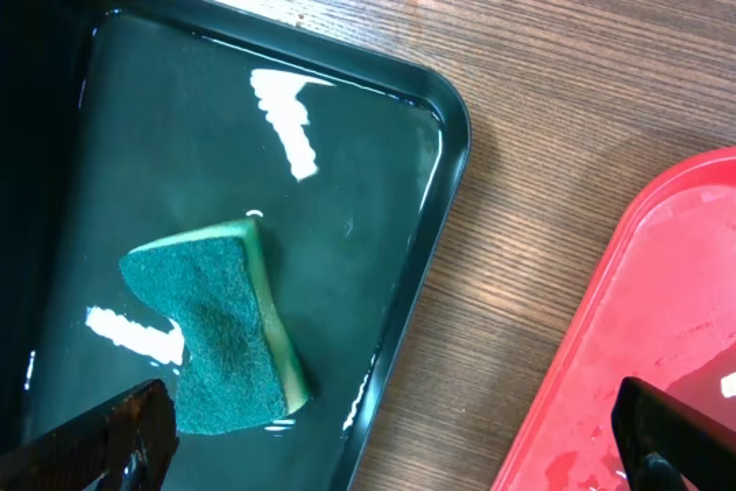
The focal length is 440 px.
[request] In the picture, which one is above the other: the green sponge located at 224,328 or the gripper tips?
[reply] The green sponge located at 224,328
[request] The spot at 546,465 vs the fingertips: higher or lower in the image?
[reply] Lower
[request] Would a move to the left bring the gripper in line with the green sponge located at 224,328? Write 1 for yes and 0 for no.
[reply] 1
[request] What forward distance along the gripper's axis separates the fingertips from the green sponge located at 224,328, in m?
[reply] Roughly 0.086 metres
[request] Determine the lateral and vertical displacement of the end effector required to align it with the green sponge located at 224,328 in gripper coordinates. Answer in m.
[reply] 0.074 metres to the left, 0.044 metres down
